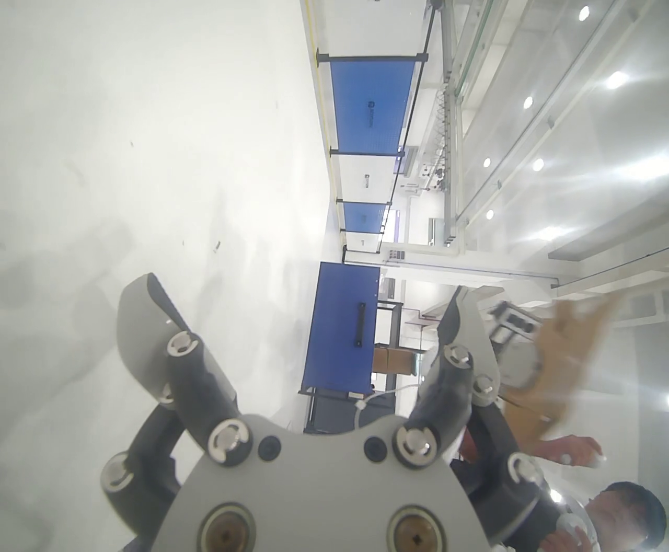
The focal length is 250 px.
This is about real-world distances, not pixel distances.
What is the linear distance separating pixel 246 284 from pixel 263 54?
0.25 meters

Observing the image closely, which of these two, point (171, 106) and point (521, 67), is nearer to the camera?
point (171, 106)

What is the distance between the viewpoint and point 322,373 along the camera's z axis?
73.3 cm

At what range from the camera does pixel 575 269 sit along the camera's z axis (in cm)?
466.6

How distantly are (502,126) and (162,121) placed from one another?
6587 mm

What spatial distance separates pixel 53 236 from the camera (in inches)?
3.69

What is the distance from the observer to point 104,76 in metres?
0.10

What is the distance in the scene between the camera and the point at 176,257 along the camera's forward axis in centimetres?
16.8

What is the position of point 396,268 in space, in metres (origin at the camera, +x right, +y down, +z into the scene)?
(1.803, -0.186, 6.266)

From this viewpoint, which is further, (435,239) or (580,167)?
(435,239)

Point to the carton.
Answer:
(565,360)

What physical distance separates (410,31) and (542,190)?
398.6 centimetres

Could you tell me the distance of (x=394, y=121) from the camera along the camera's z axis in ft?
10.48

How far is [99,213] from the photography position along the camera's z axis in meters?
0.11

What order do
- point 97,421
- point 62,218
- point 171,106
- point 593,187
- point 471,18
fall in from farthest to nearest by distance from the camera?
point 471,18 > point 593,187 > point 171,106 > point 97,421 > point 62,218

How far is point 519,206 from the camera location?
4.96 m

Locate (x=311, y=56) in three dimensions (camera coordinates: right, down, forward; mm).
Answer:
(-141, -2356, 2586)

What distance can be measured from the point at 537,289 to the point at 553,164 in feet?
8.49
